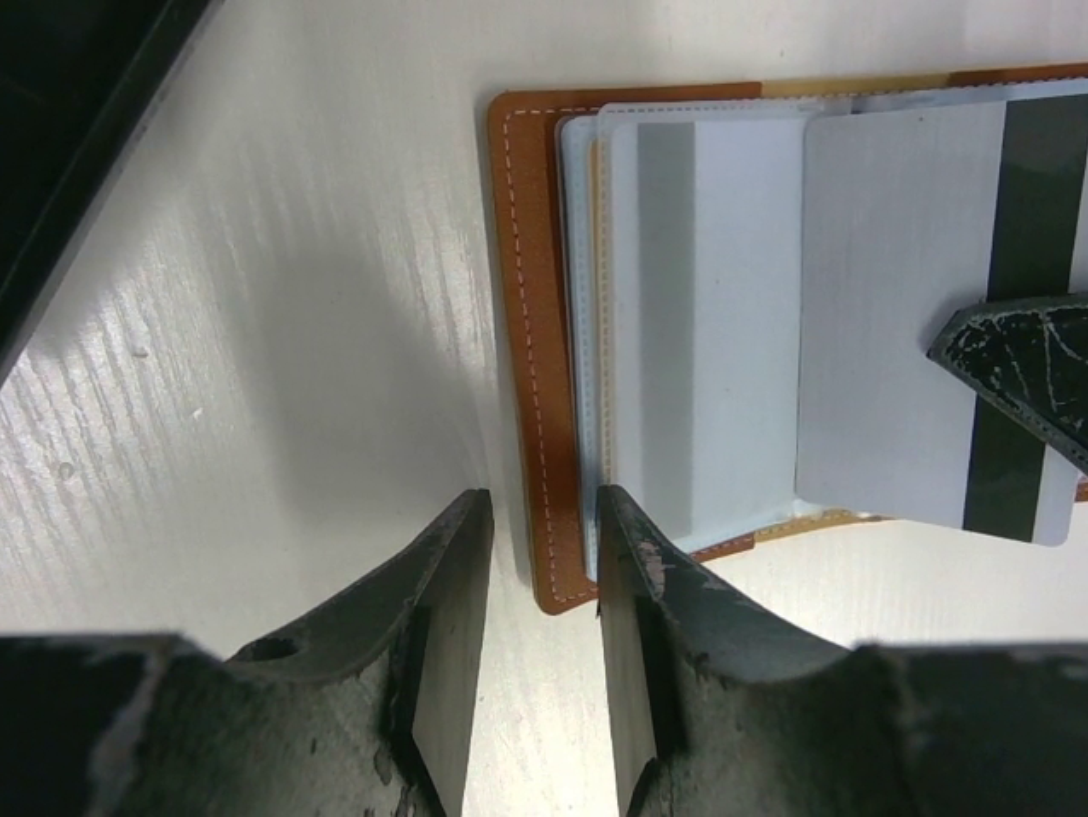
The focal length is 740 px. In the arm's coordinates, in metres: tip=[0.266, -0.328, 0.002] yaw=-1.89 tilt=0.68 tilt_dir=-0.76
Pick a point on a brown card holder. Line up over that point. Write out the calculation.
Brown card holder: pixel (527, 113)
Where the gripper would land: (537, 501)
Error right in the picture: about -0.001 m
Error up in the picture: about 0.073 m
Picture right, in the arm's axes = (cos(yaw), sin(yaw)) = (cos(-1.89), sin(-1.89)) = (-0.314, -0.949)
Picture up, in the arm's axes = (-sin(yaw), cos(yaw)) = (0.949, -0.314)
Move = error right * picture right + error up * picture up = -0.001 * (-0.314, -0.949) + 0.073 * (0.949, -0.314) = (0.070, -0.022) m
New position = tip + move = (0.266, -0.328) + (0.070, -0.022) = (0.336, -0.350) m
Length of the move = sqrt(0.070^2 + (-0.022)^2) = 0.073 m
Lined up to begin with (within 0.02 m)? 0.073 >= 0.02, so no
